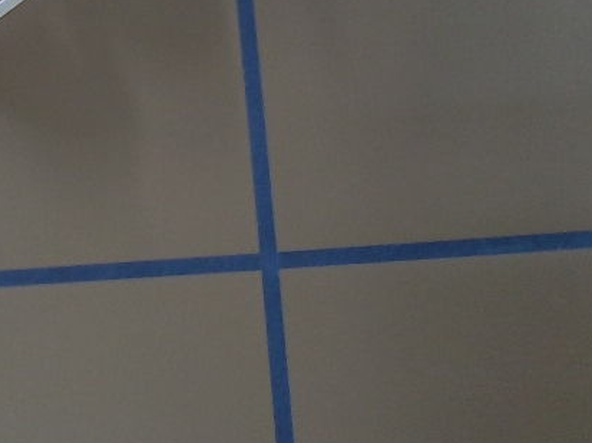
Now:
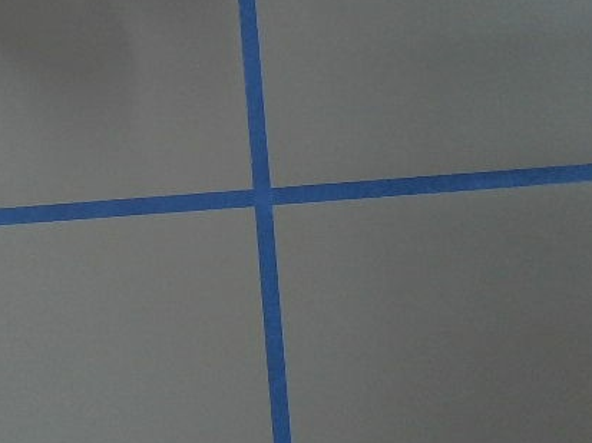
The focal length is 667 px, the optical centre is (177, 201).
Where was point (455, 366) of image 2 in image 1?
[464, 434]
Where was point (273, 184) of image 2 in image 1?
[279, 248]
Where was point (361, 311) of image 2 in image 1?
[369, 378]
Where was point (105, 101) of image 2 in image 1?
[108, 163]
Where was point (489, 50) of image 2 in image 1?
[497, 113]
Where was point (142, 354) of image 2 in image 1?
[147, 422]
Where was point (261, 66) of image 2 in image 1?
[267, 128]
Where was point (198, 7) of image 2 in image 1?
[202, 69]
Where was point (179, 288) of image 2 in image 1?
[185, 355]
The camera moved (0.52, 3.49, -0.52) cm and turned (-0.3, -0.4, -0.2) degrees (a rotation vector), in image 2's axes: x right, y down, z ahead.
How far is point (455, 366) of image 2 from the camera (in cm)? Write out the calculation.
In image 1: (464, 434)
Lens distortion: small
With the camera's turn undone = (464, 434) rotated by (0.3, 0.4, 0.2) degrees = (468, 432)
Disparity in y = 432 - 366 = 66 px
Pixels from centre = 432 - 201 = 231 px
Depth = (focal length * move down - pixels from centre * move ahead) / disparity = (667 * 3.49 - 231 * (-0.52)) / 66 = (2327.83 - (-120.12)) / 66 = 2447.95 / 66 = 37.1 cm
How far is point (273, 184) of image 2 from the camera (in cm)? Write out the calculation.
In image 1: (279, 248)
Lens distortion: small
With the camera's turn undone = (279, 248) rotated by (0.3, 0.4, 0.2) degrees = (284, 245)
Disparity in y = 245 - 184 = 61 px
Pixels from centre = 245 - 201 = 44 px
Depth = (focal length * move down - pixels from centre * move ahead) / disparity = (667 * 3.49 - 44 * (-0.52)) / 61 = (2327.83 - (-22.88)) / 61 = 2350.71 / 61 = 38.5 cm
